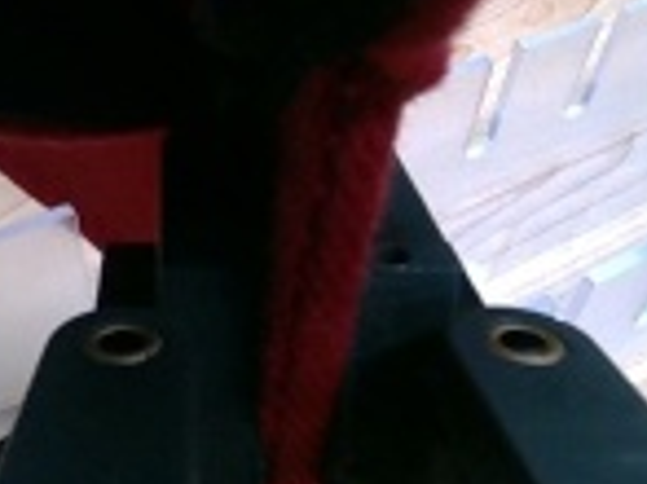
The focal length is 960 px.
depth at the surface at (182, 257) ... 9 centimeters
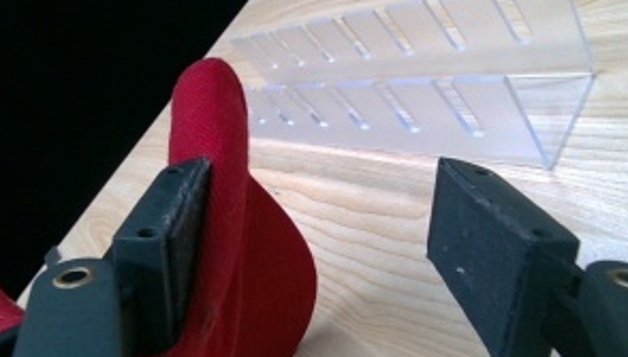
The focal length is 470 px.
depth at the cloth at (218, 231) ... 10 centimeters
